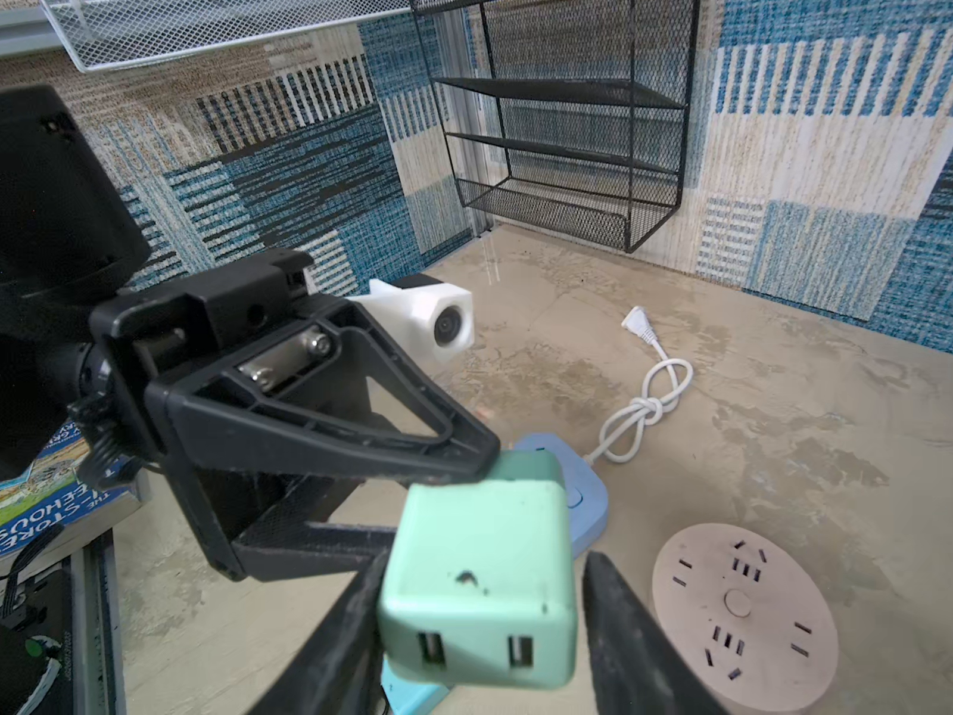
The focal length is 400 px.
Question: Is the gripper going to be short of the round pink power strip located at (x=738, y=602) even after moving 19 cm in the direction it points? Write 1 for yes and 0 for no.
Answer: 0

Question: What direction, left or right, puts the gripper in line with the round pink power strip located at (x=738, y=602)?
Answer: right

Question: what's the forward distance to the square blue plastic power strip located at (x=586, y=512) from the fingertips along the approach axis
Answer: 17 cm

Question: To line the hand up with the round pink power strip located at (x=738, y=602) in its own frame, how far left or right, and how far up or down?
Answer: right 16 cm and down 15 cm

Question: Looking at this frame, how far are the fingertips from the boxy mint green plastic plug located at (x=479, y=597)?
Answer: 2 cm

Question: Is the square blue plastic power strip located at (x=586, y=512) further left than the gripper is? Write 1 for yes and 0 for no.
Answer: 0

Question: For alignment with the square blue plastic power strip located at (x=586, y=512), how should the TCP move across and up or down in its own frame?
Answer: right 8 cm and down 15 cm

